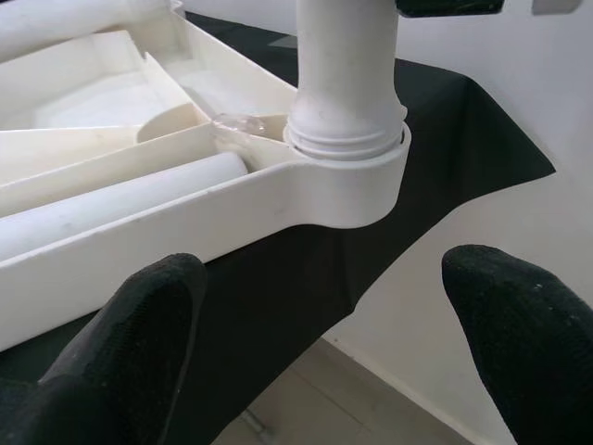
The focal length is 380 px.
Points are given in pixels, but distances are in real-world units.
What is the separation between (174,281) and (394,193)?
0.527 ft

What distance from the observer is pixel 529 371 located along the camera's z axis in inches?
2.74

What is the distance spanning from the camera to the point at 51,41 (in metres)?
0.328

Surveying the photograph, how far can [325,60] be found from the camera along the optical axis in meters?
0.175

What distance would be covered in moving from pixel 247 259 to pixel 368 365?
0.673 m

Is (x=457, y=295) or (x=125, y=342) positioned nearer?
(x=125, y=342)

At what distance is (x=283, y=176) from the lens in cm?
19.1

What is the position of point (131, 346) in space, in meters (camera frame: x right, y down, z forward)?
(-0.029, 0.021, 0.064)

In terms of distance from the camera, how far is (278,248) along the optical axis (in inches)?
8.85

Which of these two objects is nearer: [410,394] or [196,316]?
[196,316]

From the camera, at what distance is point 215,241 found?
0.193 metres

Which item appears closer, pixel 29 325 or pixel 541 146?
pixel 29 325

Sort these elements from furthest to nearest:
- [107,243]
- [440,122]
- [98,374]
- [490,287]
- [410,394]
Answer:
[410,394]
[440,122]
[107,243]
[490,287]
[98,374]

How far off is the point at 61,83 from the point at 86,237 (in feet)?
0.862

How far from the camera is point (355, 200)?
0.206m

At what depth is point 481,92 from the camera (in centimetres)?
33.7

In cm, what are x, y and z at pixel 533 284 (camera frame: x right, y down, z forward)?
(4.5, 1.2, 7.3)

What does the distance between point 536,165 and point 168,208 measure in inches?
12.88

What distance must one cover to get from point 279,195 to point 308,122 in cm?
4.0

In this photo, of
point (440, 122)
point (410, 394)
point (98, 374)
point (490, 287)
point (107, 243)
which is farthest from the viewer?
point (410, 394)

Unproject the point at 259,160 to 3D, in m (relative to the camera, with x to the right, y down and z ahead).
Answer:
(-0.023, -0.035, 0.218)

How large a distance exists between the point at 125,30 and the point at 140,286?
0.363m

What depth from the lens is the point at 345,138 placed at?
0.185 m
